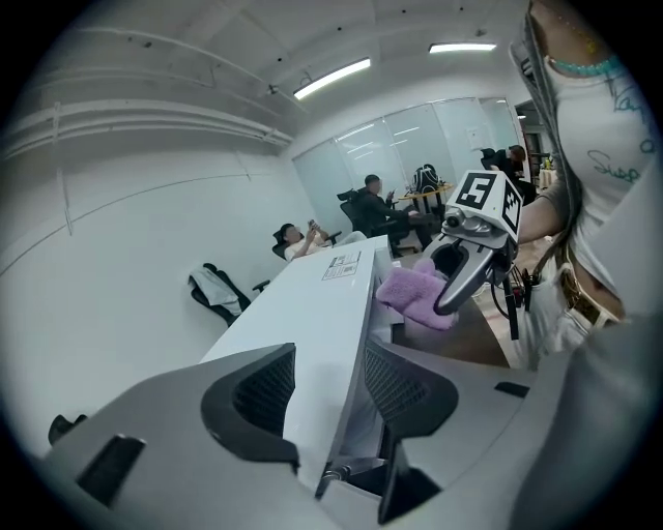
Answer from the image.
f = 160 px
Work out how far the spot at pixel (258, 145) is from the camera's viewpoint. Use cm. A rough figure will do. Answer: 255
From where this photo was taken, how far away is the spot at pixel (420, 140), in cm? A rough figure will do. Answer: 235
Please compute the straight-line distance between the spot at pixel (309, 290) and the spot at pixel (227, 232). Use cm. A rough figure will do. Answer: 198
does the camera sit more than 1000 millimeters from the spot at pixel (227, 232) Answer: Yes.
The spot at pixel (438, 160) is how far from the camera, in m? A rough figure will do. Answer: 2.42
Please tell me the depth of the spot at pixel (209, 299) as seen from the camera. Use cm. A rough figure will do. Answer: 122
